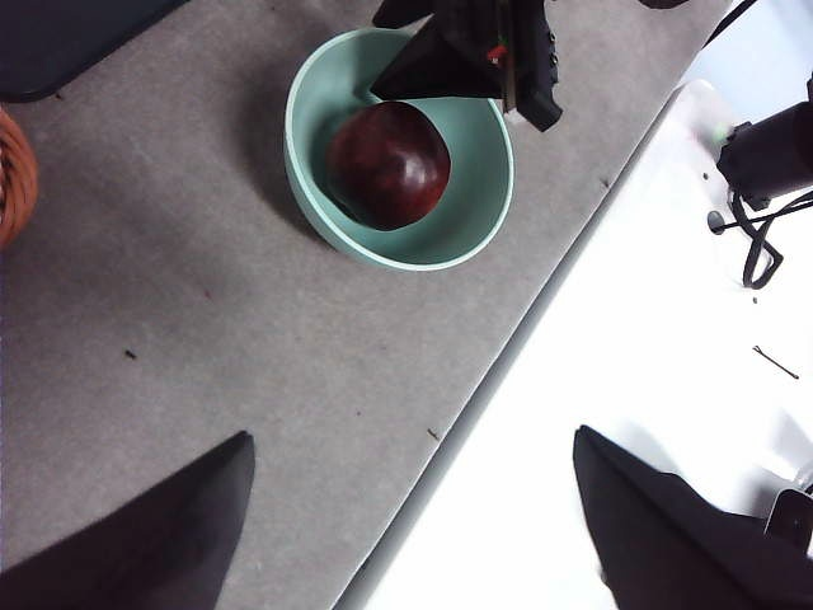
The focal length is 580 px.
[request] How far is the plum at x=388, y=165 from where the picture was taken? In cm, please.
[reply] 27.1 centimeters
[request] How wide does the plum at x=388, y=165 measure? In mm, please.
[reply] 60 millimeters
